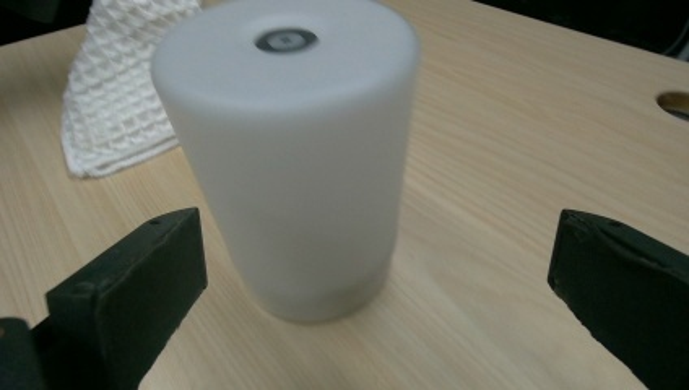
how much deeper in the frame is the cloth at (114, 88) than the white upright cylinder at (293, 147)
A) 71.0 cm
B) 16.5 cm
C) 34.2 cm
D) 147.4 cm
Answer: B)
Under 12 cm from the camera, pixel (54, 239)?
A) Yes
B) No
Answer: B)
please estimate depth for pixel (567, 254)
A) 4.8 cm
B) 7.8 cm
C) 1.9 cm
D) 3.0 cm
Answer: B)
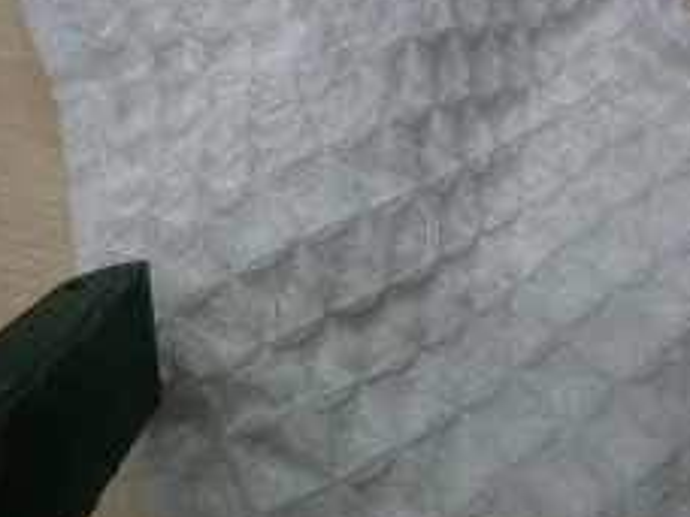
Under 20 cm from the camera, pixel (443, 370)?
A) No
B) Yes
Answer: B)
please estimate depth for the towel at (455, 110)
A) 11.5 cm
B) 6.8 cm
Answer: A)
